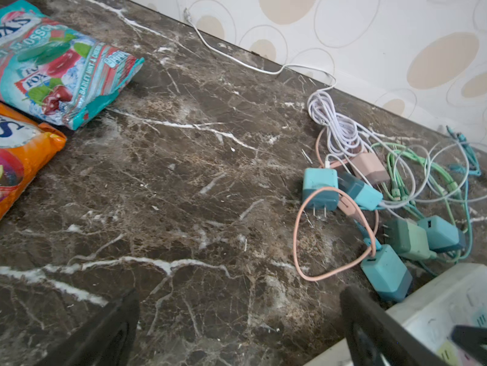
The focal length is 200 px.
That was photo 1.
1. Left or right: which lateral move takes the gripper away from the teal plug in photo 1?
left
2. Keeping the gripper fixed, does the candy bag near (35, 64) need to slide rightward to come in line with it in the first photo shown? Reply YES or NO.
YES.
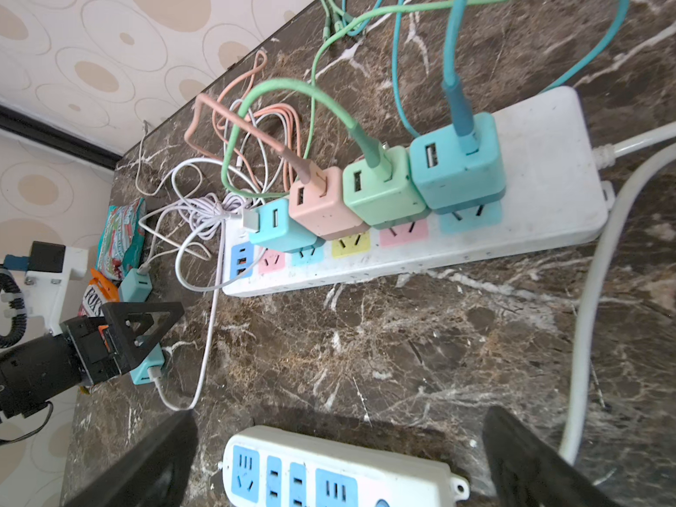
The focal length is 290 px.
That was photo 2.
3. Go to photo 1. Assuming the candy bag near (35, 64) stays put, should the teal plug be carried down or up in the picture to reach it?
up
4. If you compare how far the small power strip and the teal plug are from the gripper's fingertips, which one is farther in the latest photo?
small power strip
